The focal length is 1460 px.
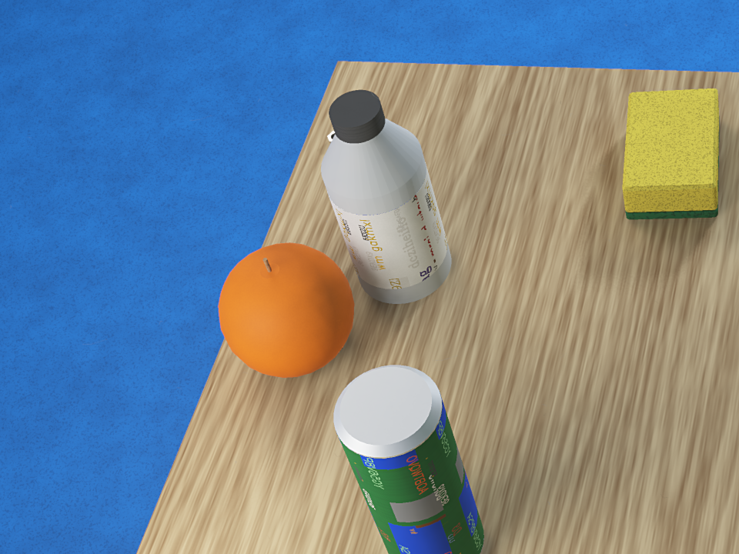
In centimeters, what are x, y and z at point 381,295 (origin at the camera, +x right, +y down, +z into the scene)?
(0.7, 1.1, 90.7)

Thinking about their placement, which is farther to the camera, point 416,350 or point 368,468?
point 416,350

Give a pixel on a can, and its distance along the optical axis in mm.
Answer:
[408,462], 688 mm

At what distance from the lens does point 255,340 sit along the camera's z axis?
0.844m

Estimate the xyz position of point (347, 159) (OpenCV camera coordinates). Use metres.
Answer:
(-0.012, -0.067, 0.832)

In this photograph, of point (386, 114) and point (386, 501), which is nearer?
point (386, 501)

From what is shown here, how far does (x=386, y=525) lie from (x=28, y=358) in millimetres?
1174

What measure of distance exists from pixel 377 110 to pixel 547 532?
25.0 centimetres

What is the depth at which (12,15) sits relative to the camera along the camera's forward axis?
230.3cm

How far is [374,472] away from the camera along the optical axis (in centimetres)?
69.5

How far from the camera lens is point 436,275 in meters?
0.903

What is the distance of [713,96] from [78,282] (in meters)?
1.146

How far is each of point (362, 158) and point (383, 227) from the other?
4.8cm

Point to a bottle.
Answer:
(384, 201)

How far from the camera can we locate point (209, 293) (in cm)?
183.2

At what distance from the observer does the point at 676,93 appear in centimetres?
93.1

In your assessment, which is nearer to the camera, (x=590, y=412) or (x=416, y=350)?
(x=590, y=412)

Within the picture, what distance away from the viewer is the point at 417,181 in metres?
0.846

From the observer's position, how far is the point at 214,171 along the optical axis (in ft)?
6.470
